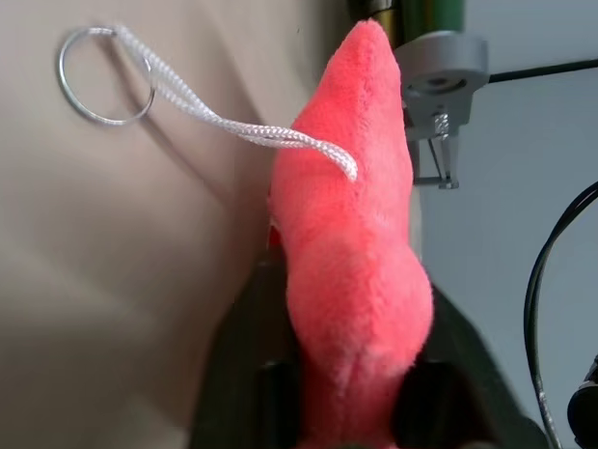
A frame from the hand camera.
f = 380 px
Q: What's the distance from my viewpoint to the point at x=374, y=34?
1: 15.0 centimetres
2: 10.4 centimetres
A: 2
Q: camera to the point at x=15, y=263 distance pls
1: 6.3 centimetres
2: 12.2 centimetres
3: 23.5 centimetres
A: 1
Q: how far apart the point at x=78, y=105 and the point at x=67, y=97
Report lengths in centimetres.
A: 0.2 centimetres
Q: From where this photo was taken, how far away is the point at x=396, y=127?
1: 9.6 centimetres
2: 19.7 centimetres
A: 1
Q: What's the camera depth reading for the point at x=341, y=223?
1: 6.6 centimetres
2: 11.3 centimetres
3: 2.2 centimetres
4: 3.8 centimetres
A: 1
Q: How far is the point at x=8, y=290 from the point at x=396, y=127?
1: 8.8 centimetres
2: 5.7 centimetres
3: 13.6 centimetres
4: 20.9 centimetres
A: 1
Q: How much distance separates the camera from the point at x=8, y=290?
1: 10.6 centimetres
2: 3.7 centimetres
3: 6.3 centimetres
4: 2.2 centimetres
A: 3
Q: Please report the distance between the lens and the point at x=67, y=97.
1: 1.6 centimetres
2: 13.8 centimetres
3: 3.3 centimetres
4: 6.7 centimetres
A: 4
